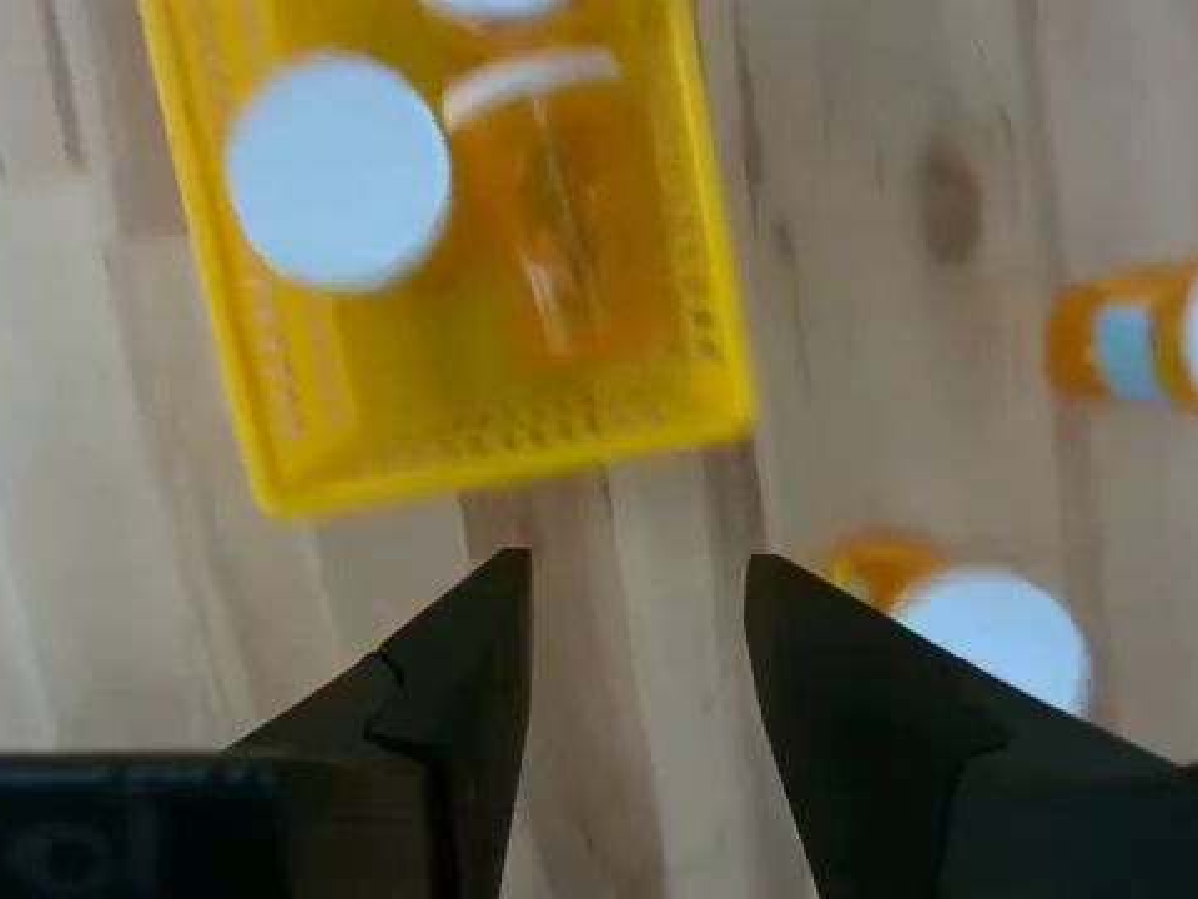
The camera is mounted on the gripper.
[request] Would the pill bottle at (974, 608) be in the half of this photo touching the neighbouring image if the neighbour went on the left?
[reply] no
[request] Is the x-value of the round white cap at (335, 141) larger than that of the pill bottle at (974, 608) in the image?
[reply] no
[request] Suppose a haze effect is added that grows stronger toward the bottom of the picture; which of the pill bottle at (974, 608) or the round white cap at (335, 141) looks hazier?
[reply] the pill bottle
